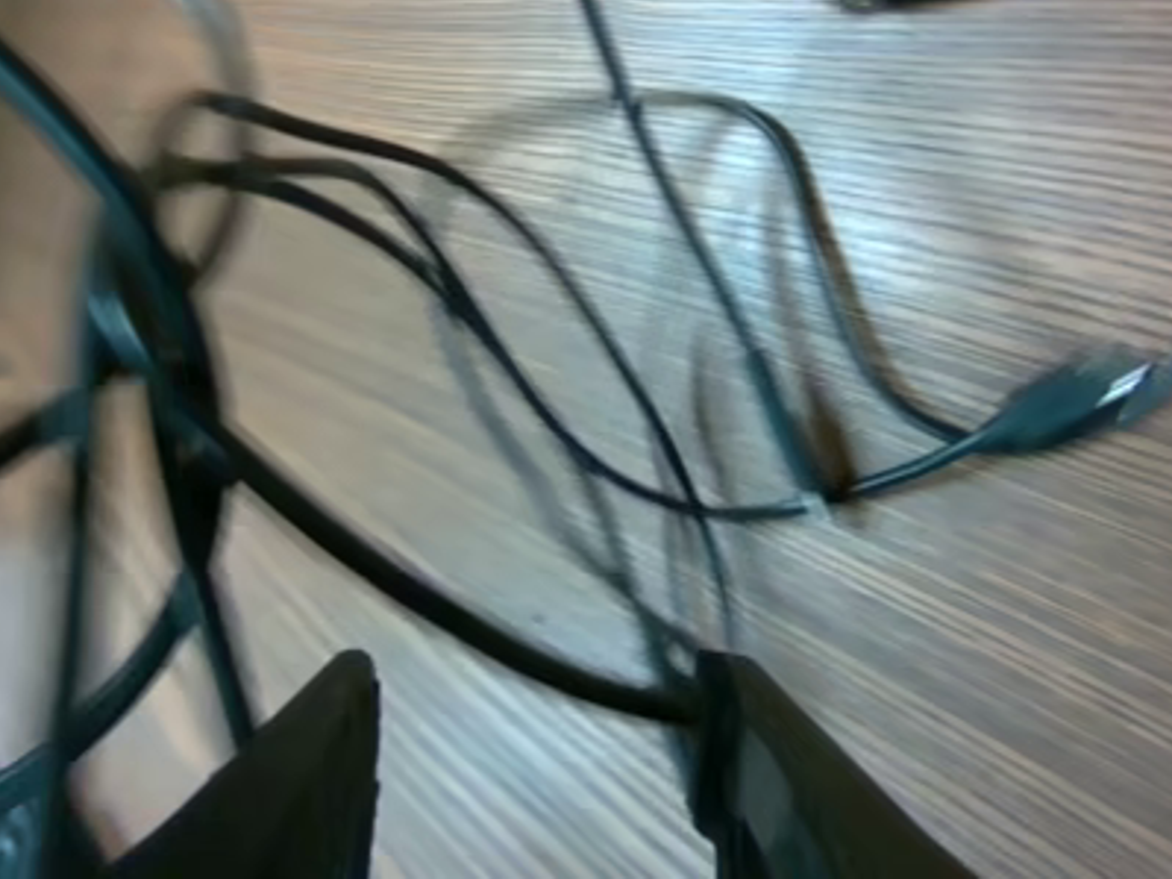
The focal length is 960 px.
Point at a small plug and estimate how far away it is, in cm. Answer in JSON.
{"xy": [1070, 404], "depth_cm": 18.2}
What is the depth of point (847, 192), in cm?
22.1
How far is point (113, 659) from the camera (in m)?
0.47
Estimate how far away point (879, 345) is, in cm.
21.1
